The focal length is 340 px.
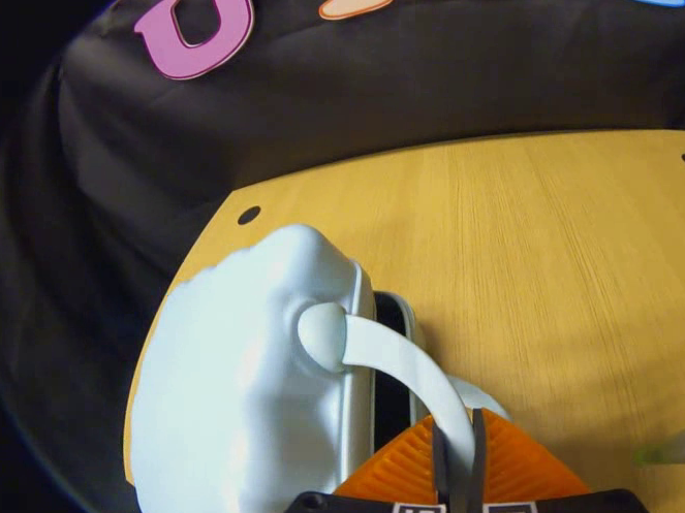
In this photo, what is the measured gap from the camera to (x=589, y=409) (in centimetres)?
18.7

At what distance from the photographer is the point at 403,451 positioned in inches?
3.92

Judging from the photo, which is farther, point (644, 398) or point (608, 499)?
point (644, 398)

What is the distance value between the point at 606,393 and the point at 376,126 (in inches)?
23.41

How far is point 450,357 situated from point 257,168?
0.62 metres

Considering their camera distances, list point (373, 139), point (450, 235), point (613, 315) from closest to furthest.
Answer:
1. point (613, 315)
2. point (450, 235)
3. point (373, 139)

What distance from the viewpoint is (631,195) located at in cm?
31.1

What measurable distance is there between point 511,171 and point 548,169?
2.24 inches

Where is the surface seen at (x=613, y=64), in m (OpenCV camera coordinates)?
(0.400, -0.397, 0.327)

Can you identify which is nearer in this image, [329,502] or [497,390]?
[329,502]

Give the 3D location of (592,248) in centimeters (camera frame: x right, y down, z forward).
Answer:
(27.2, -1.5, 28.9)

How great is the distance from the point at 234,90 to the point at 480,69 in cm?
45.5

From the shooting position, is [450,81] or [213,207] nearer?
[450,81]

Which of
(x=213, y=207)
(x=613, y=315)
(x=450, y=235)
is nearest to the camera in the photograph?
(x=613, y=315)

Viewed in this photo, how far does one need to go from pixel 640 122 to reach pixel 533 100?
9.02 inches

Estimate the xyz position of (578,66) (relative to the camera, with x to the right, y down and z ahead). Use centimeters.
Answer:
(35.0, -39.0, 36.9)

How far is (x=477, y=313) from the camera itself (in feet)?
0.99

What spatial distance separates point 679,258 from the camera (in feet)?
0.73

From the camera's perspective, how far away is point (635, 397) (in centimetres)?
16.9

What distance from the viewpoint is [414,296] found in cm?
34.8

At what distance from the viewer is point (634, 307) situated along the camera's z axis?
22.2 cm

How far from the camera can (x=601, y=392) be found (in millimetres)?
190

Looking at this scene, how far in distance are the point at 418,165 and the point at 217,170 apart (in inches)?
18.71
